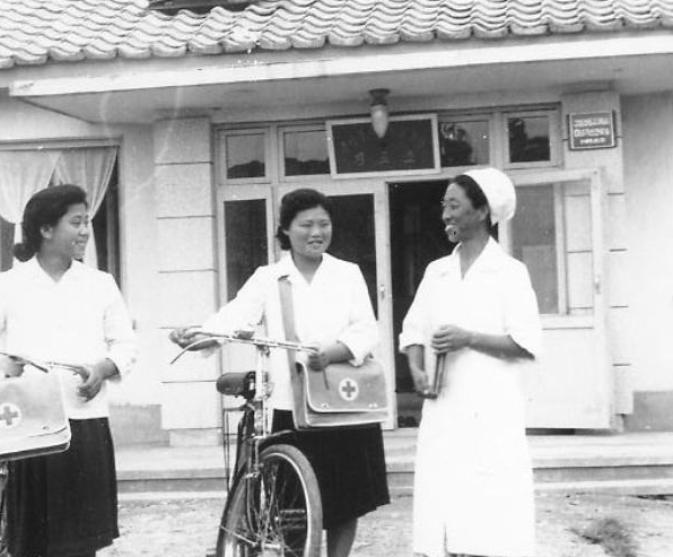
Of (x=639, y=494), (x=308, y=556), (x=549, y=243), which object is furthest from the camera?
(x=549, y=243)

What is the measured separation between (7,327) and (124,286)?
5.88m

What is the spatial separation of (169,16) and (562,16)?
3621 mm

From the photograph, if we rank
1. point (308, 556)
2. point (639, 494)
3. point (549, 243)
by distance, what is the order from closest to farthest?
point (308, 556), point (639, 494), point (549, 243)

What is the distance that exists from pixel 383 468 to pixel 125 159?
19.5 feet

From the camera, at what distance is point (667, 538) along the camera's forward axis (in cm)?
679

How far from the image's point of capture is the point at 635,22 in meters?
8.81

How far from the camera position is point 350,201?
33.4 feet

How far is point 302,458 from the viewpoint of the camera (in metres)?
4.29

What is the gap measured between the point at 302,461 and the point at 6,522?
113cm

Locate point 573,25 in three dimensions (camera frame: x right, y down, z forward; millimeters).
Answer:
(1790, -1919, 8892)

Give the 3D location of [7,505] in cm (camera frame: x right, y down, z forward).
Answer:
(-125, 86, 424)

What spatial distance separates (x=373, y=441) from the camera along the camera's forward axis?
191 inches

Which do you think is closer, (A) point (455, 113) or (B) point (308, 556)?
(B) point (308, 556)

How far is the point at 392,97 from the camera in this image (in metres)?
9.84

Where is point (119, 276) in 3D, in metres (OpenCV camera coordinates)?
(-1.99, -0.02, 10.36)

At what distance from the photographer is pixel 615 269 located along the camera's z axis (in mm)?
9729

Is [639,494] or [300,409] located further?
[639,494]

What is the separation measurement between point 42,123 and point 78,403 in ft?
20.6

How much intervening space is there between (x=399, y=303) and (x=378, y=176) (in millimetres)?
3979

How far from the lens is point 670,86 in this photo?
978cm

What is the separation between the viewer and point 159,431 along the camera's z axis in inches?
395

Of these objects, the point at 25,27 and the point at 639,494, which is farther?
the point at 25,27
